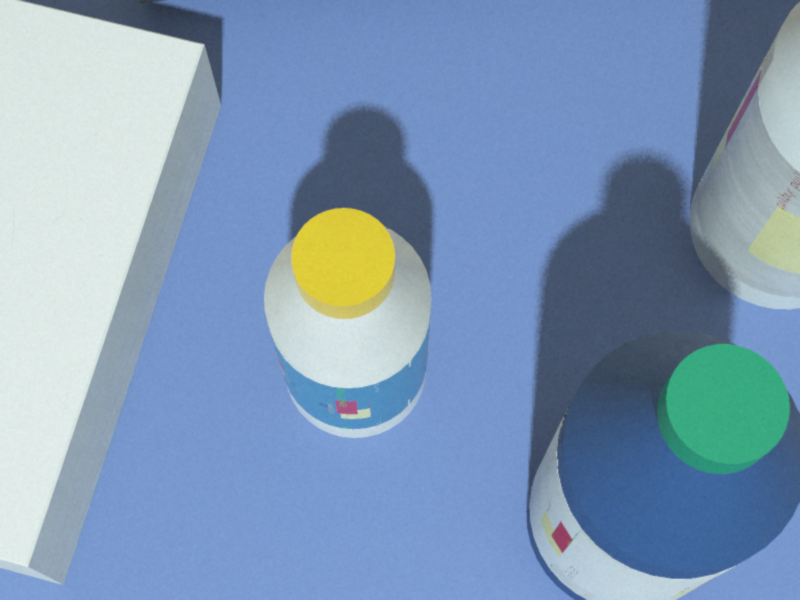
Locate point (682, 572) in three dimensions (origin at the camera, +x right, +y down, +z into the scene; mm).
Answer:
(77, 74, 392)

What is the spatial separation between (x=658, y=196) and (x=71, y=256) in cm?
22.3

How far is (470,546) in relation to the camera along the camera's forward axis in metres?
0.515

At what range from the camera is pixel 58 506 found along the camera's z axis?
478mm

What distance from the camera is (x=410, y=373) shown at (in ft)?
1.552

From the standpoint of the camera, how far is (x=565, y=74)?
0.571m

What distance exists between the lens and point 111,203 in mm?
498

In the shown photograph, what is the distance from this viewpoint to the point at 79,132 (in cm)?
50.6

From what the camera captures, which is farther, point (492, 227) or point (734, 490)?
point (492, 227)

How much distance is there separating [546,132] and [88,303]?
0.192 m

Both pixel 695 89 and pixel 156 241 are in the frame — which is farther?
pixel 695 89

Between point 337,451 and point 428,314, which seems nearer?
point 428,314

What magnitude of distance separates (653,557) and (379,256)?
0.374 feet

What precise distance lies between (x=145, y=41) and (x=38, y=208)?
7.3 cm

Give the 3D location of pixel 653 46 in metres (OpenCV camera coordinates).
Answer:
(0.102, -0.102, 0.575)

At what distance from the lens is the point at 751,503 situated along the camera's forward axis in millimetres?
376

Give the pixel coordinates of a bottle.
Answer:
(665,470)

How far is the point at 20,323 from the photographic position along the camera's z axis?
19.07 inches
